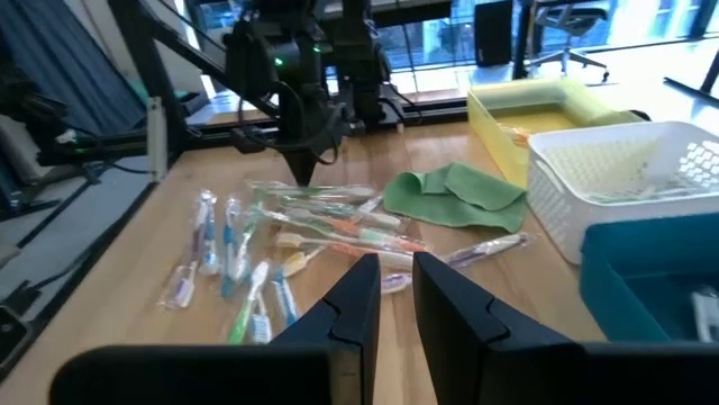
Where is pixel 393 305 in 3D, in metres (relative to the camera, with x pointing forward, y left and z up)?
(0.355, -0.026, -0.100)

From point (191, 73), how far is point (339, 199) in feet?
10.593

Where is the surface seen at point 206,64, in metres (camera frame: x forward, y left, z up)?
(0.610, 0.271, 0.232)

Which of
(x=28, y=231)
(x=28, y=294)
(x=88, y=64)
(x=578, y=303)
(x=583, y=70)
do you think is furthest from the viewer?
(x=583, y=70)

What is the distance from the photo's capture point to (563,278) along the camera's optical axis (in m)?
0.361

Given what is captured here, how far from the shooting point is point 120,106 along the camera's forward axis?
2761 millimetres

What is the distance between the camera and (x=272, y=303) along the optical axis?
366 mm

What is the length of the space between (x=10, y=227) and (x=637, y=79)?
456.4cm

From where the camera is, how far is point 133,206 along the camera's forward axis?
0.546 m

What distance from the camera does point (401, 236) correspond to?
1.430 feet

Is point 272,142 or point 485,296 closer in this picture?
point 485,296

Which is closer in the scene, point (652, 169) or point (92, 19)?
point (652, 169)

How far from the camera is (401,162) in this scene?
57.8 cm

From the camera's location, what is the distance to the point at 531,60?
328.7cm

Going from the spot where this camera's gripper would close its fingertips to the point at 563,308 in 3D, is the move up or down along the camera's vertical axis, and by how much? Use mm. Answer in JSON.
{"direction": "down", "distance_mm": 80}

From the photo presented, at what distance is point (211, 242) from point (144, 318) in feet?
0.361

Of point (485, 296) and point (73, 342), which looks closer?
point (485, 296)

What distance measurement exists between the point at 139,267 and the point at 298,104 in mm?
273

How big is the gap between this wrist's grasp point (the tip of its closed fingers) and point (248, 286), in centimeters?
30.9

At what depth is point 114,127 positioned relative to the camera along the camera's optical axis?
2.656m

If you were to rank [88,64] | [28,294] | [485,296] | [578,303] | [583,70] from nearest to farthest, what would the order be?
[485,296] < [578,303] < [28,294] < [88,64] < [583,70]

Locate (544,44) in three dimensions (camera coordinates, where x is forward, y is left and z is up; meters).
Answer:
(3.410, -1.676, 1.487)

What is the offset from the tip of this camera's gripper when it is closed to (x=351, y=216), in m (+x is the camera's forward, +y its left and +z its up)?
(0.364, 0.031, 0.000)

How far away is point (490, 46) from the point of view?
3.272 metres

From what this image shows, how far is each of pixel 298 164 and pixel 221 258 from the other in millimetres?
156

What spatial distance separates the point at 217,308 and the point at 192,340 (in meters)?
0.037

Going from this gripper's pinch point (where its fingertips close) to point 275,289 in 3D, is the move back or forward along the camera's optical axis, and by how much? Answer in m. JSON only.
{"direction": "forward", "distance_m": 0.268}
